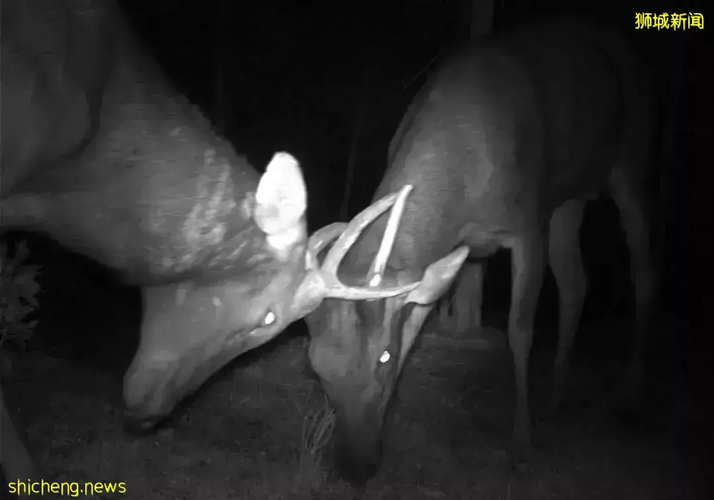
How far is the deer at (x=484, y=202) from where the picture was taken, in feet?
7.3

